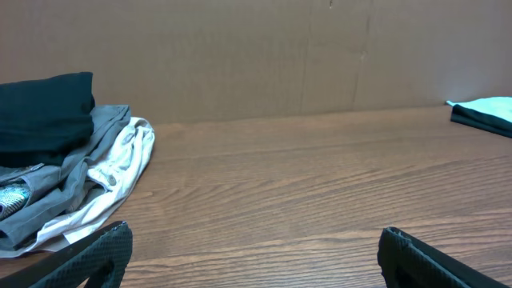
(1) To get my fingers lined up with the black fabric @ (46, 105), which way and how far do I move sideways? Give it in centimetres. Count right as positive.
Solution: -26.8
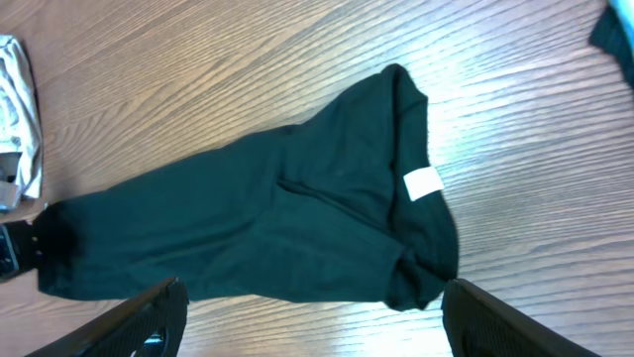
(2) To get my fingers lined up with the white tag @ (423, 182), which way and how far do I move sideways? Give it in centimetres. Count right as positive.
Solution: +10.8
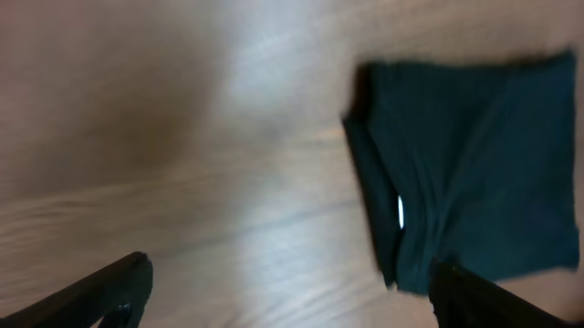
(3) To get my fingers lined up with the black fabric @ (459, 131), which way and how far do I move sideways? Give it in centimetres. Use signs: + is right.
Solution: +15.1
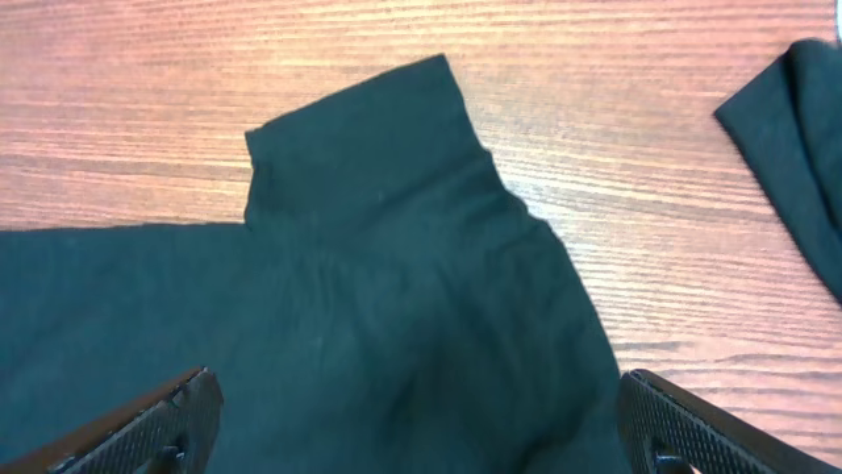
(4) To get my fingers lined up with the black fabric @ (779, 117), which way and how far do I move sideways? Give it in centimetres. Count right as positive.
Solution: +24.1
